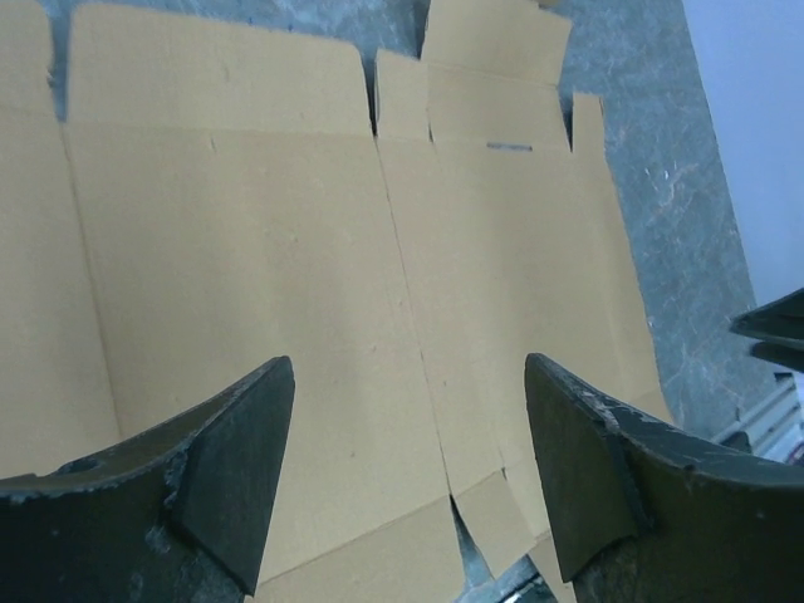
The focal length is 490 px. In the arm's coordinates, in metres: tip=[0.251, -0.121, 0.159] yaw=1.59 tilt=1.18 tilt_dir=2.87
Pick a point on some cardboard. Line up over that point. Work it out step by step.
Cardboard: at (219, 220)
Spot straight below the gripper: (246, 383)
Gap right in the picture ~ -0.021 m
Gap up in the picture ~ 0.089 m
Picture right, in the arm's axes = (cos(yaw), sin(yaw)) = (cos(1.59), sin(1.59)) = (-0.019, 1.000)
Picture up, in the arm's axes = (-sin(yaw), cos(yaw)) = (-1.000, -0.019)
Move = gap right * picture right + gap up * picture up = -0.021 * (-0.019, 1.000) + 0.089 * (-1.000, -0.019) = (-0.089, -0.023) m
New position = tip + move = (0.251, -0.121) + (-0.089, -0.023) = (0.162, -0.144) m
Distance to move = sqrt((-0.089)**2 + (-0.023)**2) = 0.092 m
Lined up to begin with (within 0.02 m)? 0.092 >= 0.02, so no
